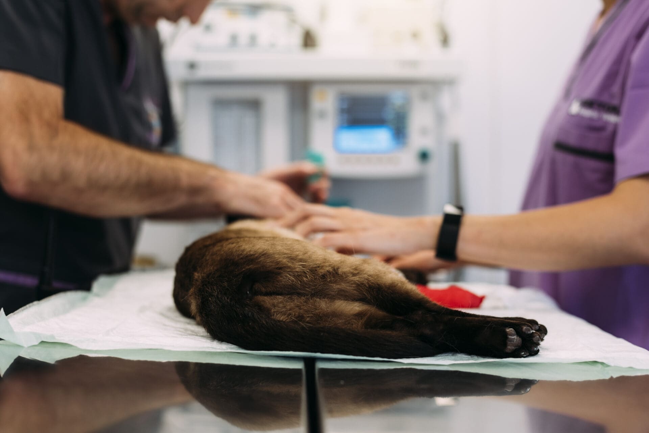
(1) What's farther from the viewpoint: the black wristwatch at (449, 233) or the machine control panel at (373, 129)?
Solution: Looks like the machine control panel.
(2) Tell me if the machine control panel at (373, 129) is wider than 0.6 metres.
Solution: nope
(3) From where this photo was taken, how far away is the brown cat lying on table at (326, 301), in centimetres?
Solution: The depth is 63 centimetres.
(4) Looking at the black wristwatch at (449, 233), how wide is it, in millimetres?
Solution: Around 21 millimetres across.
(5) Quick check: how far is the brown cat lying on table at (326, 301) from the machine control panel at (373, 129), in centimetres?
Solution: Best guess: 90 centimetres.
